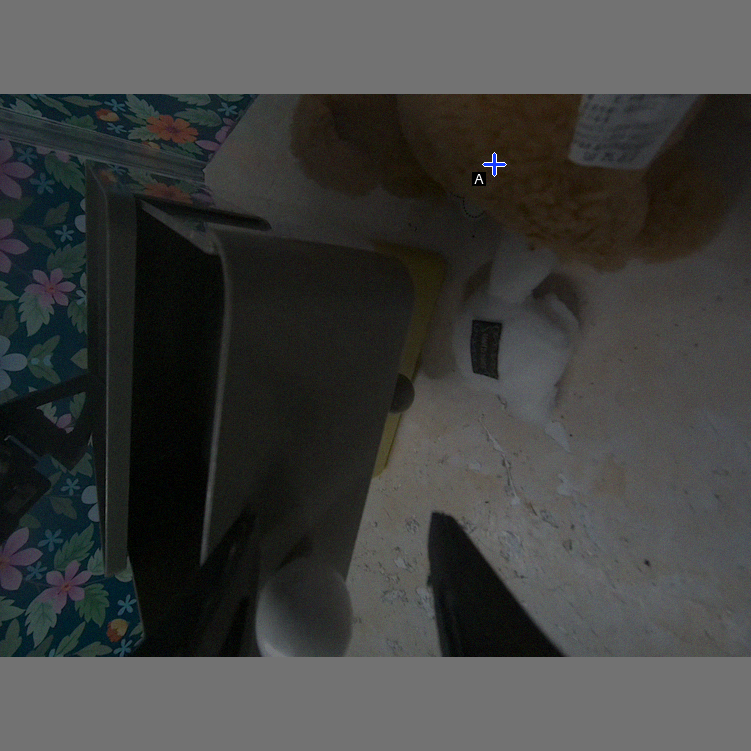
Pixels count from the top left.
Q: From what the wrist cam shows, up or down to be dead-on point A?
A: up
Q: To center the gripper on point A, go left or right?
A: right
